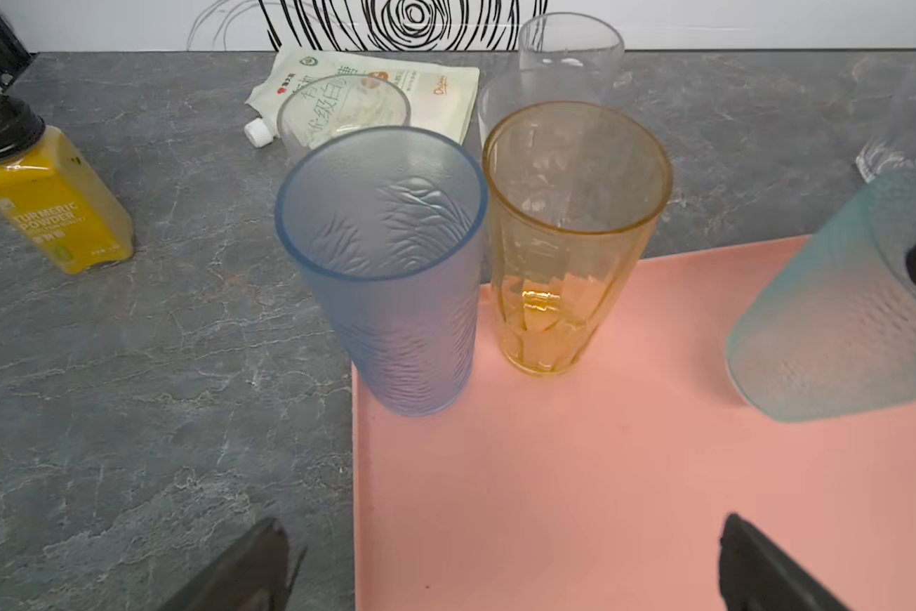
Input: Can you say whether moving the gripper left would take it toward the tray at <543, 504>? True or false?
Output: False
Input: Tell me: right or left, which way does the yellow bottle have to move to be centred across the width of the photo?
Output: Right
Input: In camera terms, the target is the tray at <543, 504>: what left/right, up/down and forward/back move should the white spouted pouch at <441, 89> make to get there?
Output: 8 cm to the right / 28 cm down / 19 cm back
